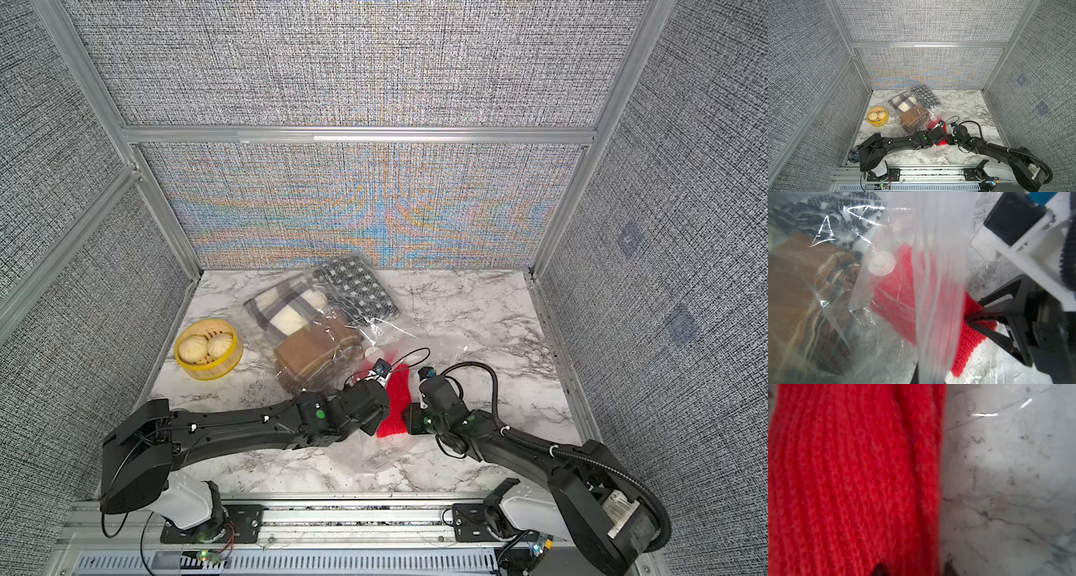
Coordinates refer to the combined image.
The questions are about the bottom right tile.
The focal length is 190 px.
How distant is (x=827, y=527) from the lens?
0.11 m

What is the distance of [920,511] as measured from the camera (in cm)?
9.6

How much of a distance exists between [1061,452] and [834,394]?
0.13 m

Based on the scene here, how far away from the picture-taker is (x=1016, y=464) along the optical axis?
0.346 feet

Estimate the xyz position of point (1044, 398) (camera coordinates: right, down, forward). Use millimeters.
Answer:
(64, -40, 101)

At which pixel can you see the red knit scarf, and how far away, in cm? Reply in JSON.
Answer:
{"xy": [839, 477], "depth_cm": 11.0}

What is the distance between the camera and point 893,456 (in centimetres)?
9.8

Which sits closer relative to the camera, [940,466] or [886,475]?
[886,475]

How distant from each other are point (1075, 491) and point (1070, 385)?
49mm

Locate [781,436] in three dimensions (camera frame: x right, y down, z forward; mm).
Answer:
(-90, -26, 120)

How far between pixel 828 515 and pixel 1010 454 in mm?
109

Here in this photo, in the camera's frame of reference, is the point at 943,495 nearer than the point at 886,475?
No

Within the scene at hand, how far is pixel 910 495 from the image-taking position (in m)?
0.10

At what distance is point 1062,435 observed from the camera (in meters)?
0.10

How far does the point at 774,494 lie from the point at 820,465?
37mm

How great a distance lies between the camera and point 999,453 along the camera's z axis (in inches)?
4.29

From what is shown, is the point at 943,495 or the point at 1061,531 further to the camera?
the point at 943,495

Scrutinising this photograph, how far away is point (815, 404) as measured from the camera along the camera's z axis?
0.12 meters
